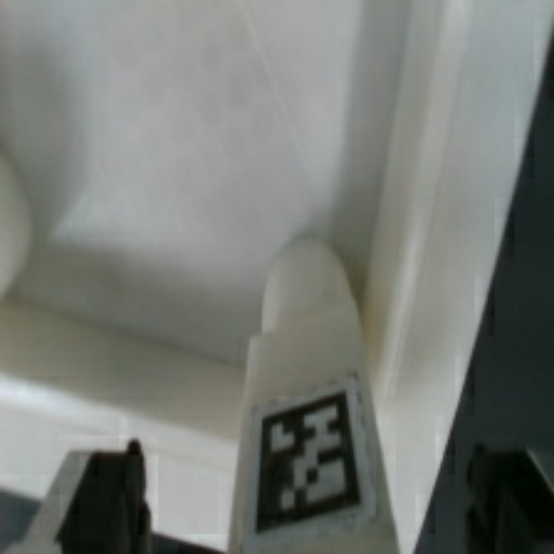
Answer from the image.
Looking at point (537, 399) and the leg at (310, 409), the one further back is point (537, 399).
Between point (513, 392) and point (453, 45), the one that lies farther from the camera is point (513, 392).
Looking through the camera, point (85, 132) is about 13.0 cm away.
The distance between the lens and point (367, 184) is 13.4 cm.
